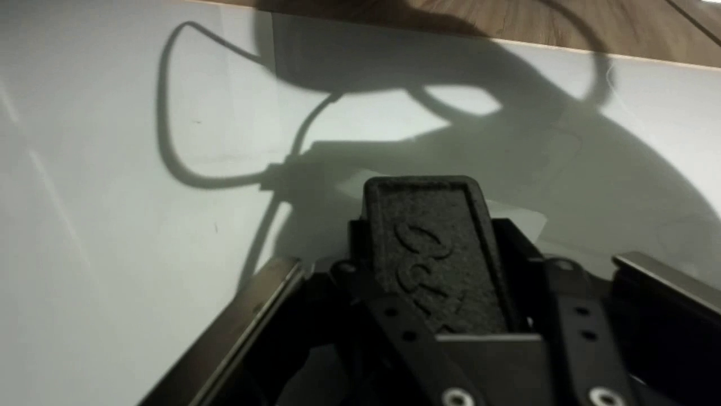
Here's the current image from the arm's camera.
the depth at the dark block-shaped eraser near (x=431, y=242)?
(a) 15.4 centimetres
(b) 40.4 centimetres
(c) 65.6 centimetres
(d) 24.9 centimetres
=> a
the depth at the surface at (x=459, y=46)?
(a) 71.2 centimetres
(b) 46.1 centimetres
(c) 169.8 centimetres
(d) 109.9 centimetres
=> b
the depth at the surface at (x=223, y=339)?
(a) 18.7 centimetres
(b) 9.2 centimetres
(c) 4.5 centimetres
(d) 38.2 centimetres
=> b
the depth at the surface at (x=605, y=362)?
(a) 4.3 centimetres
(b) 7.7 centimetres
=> b
